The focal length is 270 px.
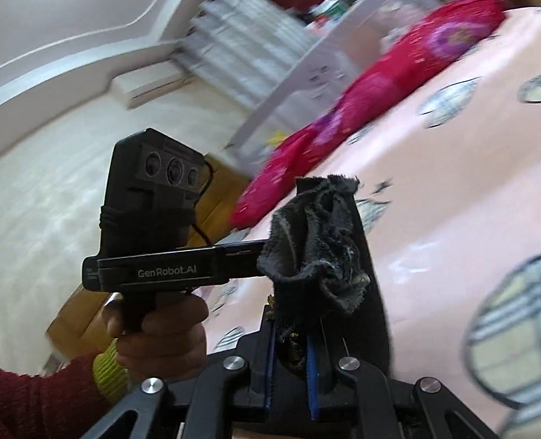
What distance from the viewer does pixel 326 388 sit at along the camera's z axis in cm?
6.5

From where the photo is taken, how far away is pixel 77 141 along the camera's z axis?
1523mm

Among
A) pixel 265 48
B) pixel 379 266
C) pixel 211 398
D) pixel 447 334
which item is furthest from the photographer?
pixel 265 48

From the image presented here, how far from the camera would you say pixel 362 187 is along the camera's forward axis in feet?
1.884

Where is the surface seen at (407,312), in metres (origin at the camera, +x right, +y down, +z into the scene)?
(0.137, 0.092, 0.230)

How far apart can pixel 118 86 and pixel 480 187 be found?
8.272ft

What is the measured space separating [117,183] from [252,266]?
97mm

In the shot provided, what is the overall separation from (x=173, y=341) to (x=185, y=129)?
7.920 ft

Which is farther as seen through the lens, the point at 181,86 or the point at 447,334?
the point at 181,86

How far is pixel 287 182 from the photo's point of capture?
1177 mm

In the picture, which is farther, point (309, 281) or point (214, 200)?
point (214, 200)

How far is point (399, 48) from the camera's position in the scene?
0.732 m

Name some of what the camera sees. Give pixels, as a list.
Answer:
- pants [317,243]

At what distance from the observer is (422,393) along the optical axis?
0.054 meters

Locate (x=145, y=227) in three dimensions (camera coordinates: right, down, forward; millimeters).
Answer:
(-83, 4, 162)

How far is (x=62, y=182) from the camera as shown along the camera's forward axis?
133.2cm

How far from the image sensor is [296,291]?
0.094 metres

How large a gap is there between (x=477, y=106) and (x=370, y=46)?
137.8 centimetres
